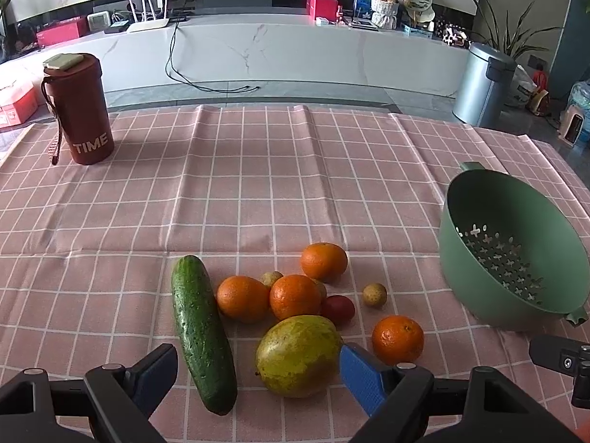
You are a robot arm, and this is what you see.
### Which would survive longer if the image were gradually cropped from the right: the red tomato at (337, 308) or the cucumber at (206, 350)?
the cucumber

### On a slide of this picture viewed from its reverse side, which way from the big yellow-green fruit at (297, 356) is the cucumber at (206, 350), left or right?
right

